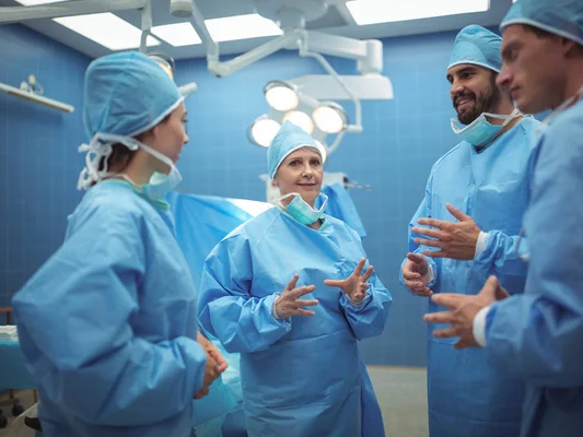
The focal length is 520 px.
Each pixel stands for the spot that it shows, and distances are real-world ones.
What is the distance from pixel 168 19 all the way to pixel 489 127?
3.12m

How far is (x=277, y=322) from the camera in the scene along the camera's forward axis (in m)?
1.54

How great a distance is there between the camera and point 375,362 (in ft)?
14.4

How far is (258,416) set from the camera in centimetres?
164

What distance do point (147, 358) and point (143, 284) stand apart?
0.51 ft

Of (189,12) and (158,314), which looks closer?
(158,314)

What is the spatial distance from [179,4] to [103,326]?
1.52 m

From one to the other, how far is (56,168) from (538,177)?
4.21 m

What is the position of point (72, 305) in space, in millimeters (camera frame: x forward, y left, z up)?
(965, 404, -161)

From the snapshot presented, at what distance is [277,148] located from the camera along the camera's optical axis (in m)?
1.99

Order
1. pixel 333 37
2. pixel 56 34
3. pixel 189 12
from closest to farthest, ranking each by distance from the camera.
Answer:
pixel 189 12
pixel 333 37
pixel 56 34

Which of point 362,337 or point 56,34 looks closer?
point 362,337

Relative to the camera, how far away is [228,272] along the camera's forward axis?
1.72 metres

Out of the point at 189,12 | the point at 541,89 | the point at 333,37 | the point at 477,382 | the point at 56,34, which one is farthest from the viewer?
the point at 56,34

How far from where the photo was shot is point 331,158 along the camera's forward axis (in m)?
4.55

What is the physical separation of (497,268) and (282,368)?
71 centimetres

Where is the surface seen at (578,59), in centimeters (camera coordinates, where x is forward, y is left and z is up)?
(100, -56, 31)

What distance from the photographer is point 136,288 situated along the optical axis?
1067 mm

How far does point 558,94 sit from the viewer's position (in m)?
1.02

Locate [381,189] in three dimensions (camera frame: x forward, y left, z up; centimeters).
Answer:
(443, -77, 25)

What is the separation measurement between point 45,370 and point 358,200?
3.60m

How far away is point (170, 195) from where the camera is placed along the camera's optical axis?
8.23 feet
